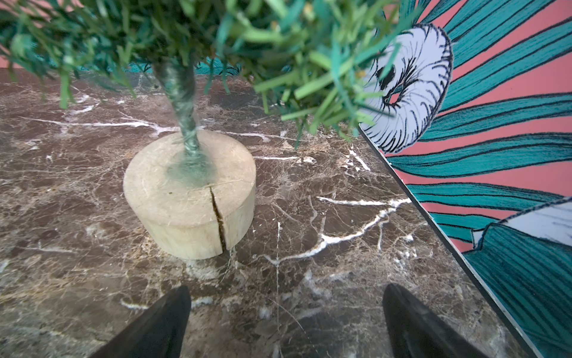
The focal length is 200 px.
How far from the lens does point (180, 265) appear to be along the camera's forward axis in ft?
0.523

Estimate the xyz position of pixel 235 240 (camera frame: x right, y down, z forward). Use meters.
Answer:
(-0.041, 0.045, 0.171)

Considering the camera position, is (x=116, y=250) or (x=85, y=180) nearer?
(x=116, y=250)

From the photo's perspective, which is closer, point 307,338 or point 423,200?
point 307,338

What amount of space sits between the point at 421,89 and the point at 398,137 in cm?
7.2

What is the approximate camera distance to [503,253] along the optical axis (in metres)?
0.219

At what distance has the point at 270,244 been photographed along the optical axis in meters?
0.181

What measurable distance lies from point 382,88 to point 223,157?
1.079 feet

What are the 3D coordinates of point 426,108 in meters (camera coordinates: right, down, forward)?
(0.206, -0.101, 0.288)

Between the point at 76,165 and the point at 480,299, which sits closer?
the point at 480,299

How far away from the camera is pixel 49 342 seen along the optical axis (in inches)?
4.76

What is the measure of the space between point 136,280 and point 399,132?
1.257 ft

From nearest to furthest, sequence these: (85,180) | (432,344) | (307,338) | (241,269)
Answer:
(432,344)
(307,338)
(241,269)
(85,180)

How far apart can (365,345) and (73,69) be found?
0.699 feet

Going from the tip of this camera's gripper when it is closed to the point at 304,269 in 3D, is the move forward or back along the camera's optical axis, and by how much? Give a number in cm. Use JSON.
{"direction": "forward", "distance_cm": 7.6}

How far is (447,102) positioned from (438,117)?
1.9 cm

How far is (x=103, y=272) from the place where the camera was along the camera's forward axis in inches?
5.80

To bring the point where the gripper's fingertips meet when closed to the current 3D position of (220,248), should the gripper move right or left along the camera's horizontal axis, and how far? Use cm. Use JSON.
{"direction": "left", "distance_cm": 5.2}

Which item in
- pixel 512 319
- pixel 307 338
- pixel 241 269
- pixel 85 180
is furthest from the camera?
pixel 512 319

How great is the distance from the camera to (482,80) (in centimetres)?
22.4

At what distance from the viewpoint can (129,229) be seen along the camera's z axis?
6.67 inches

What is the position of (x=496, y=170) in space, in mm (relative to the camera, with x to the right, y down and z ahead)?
(234, -14, 219)

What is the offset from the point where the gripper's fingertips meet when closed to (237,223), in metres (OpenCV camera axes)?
(-0.037, -0.021, 0.062)

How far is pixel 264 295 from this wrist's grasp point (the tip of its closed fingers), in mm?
68

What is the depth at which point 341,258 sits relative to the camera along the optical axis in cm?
18.2

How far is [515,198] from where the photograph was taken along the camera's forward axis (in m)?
0.206

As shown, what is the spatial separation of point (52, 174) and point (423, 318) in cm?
29.9
